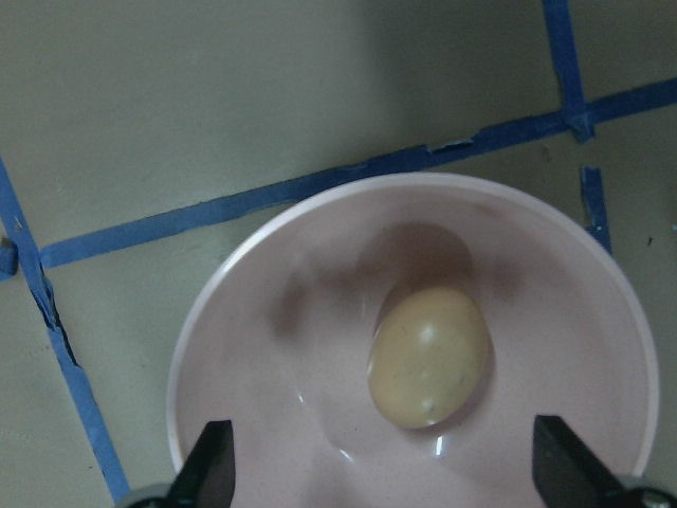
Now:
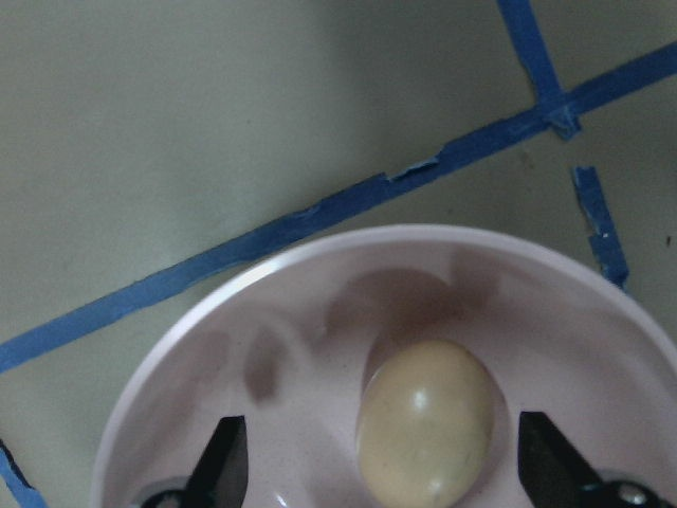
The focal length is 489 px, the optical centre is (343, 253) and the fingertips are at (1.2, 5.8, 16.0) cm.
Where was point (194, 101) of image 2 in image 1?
[277, 56]
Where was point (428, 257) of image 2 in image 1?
[453, 212]
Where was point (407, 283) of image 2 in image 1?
[429, 236]
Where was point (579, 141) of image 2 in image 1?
[591, 145]
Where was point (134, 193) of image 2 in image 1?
[213, 126]
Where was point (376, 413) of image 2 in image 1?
[391, 336]
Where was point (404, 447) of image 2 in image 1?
[412, 364]
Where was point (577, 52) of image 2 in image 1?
[602, 70]
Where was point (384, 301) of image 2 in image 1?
[407, 252]
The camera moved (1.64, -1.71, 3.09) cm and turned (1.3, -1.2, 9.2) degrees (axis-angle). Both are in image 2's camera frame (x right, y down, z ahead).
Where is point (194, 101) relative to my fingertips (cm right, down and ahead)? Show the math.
Same point in image 1: (277, 56)
Lens distortion: small
Corrected for the turn = (277, 56) rotated by (-1.3, 1.2, -9.2) degrees = (259, 81)
Shift in x = 259 - 194 = 65 px
Pixels from centre = 259 - 343 = -84 px
Depth = (focal length * move right - pixels from centre * move ahead) / shift = (489 * 1.64 - (-84) * 3.09) / 65 = (801.96 - (-259.56)) / 65 = 1061.52 / 65 = 16.3 cm
Right of the camera = (x - centre x) * depth / focal length = (194 - 343) * 16.3 / 489 = -5.0 cm
Down from the camera = (y - centre y) * depth / focal length = (101 - 253) * 16.3 / 489 = -5.1 cm
Offset = (right, down, depth) - fingertips = (-5.0, -5.1, 16.3) - (1.2, 5.8, 16.0) = (-6.2, -10.9, 0.3) cm
Between the fingers? no
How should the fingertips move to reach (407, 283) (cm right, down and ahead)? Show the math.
Same point in image 1: (429, 236)
Lens distortion: small
Corrected for the turn = (429, 236) rotated by (-1.3, 1.2, -9.2) degrees = (437, 233)
Shift in y = 233 - 283 = -50 px
Pixels from centre = 233 - 253 = -20 px
Depth = (focal length * move down - pixels from centre * move ahead) / shift = (489 * (-1.71) - (-20) * 3.09) / (-50) = (-836.19 - (-61.8)) / (-50) = -774.39 / (-50) = 15.5 cm
Right of the camera = (x - centre x) * depth / focal length = (407 - 343) * 15.5 / 489 = 2.0 cm
Down from the camera = (y - centre y) * depth / focal length = (283 - 253) * 15.5 / 489 = 1.0 cm
Offset = (right, down, depth) - fingertips = (2.0, 1.0, 15.5) - (1.2, 5.8, 16.0) = (0.8, -4.8, -0.5) cm
Between the fingers? no
